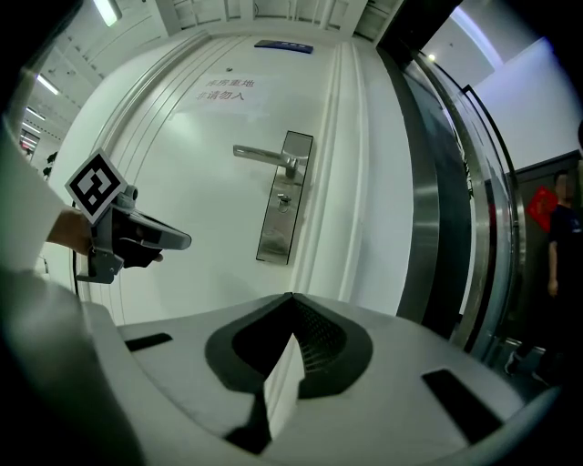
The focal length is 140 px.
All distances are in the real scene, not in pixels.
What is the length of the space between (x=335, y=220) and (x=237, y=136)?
33.2 cm

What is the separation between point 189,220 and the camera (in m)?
0.285

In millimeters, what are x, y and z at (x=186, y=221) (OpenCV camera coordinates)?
(-256, -20, 284)

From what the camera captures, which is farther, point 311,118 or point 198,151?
point 311,118

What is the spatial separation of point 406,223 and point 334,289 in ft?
0.907

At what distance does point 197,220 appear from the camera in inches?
11.32

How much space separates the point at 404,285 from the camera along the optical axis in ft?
0.997

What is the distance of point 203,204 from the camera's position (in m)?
0.292

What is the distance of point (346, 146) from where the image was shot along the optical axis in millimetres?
288

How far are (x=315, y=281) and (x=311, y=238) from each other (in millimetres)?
88

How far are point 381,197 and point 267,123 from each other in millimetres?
365

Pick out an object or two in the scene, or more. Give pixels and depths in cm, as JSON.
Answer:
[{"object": "small metal key", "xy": [283, 198], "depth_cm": 30.2}]

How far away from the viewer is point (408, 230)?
1.042 feet

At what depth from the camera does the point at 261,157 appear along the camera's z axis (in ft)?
0.806

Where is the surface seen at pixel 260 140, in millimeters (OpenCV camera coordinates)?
(-84, -233, 316)

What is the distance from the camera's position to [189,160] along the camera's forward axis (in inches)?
11.50

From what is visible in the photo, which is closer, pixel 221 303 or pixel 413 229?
pixel 221 303

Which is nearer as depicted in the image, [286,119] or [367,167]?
[367,167]
